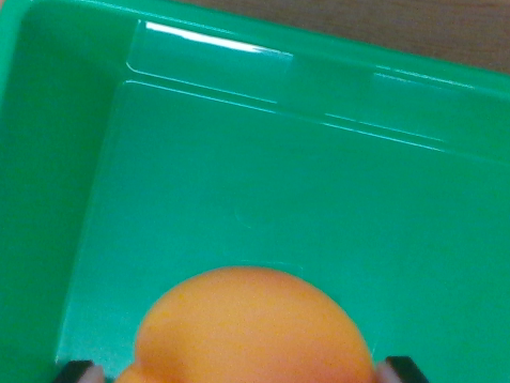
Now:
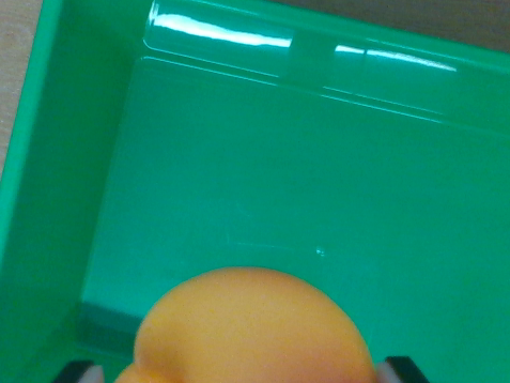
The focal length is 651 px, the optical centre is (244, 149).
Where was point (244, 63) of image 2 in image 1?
[242, 89]
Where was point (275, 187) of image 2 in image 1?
[277, 231]
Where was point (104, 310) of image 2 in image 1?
hidden
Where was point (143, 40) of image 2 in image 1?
[126, 62]
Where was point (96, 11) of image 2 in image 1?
[65, 32]
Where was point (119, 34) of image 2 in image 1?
[95, 57]
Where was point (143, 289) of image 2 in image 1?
[126, 348]
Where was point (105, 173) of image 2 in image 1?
[82, 215]
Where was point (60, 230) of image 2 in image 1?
[25, 287]
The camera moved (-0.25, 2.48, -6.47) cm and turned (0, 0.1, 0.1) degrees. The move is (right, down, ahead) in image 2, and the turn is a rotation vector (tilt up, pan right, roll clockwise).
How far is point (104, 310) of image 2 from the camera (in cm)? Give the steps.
Match in image 1: hidden, so can't triangulate
Depth ≈ 50.1 cm
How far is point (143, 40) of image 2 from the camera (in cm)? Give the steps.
Match in image 1: (126, 62)
Lens distortion: small
Corrected for the turn = (126, 62) rotated by (0, -0.1, -0.1) degrees = (125, 62)
Parallax in y = 62 - 40 = 22 px
Pixels from centre = 62 - 149 = -87 px
Depth = (focal length · move down - pixels from centre · move ahead) / parallax = (651 · 2.48 - (-87) · (-6.47)) / 22 = (1614.48 - 562.89) / 22 = 1051.59 / 22 = 47.8 cm
